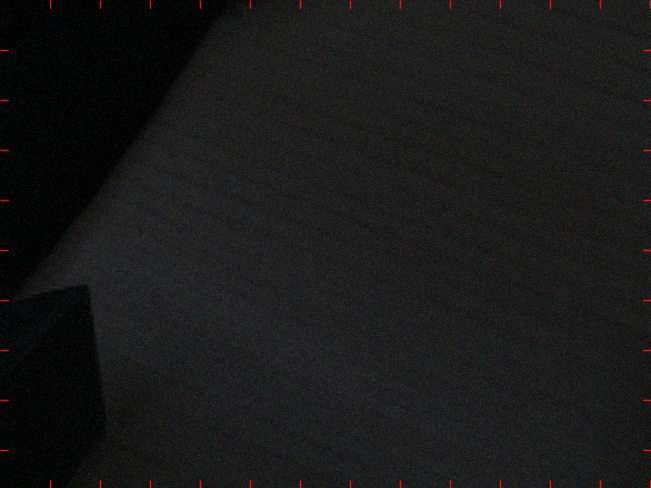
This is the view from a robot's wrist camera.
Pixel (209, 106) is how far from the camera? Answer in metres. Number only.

0.128

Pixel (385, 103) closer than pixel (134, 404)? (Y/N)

N

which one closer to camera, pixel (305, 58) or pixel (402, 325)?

pixel (402, 325)

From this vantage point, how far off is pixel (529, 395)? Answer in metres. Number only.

0.096

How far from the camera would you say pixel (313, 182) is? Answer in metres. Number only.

0.118

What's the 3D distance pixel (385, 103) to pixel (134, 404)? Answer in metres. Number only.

0.075

